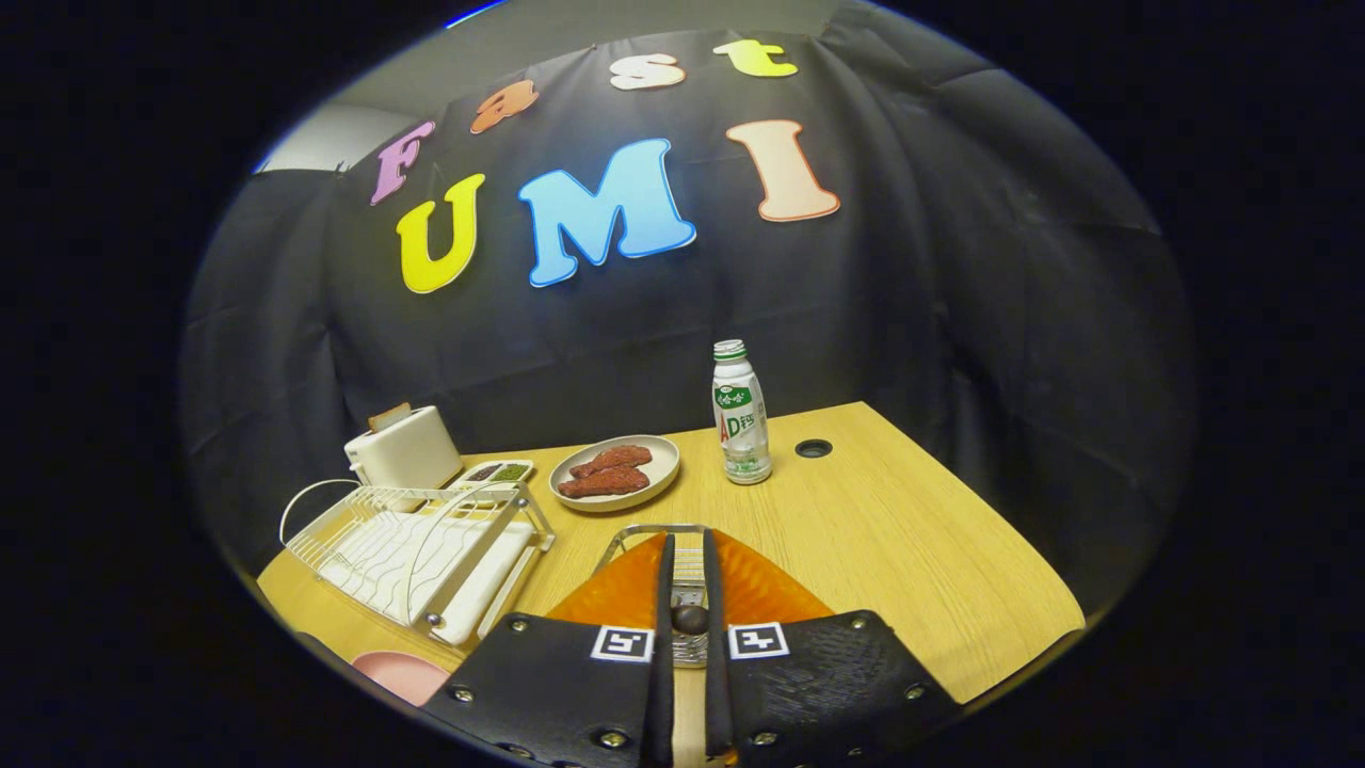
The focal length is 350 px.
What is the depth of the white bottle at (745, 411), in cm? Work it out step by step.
Physical span ≈ 6.1 cm
Endpoints: (713, 416), (765, 408)
Apparent span = √((765 - 713)² + (416 - 408)²) = 53 px
Distance from the camera = focal length · physical span / apparent span = 350 · 6.1 / 53 = 40.3 cm
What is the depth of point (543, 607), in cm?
24.7
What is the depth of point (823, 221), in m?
0.548
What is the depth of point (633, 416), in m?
0.685
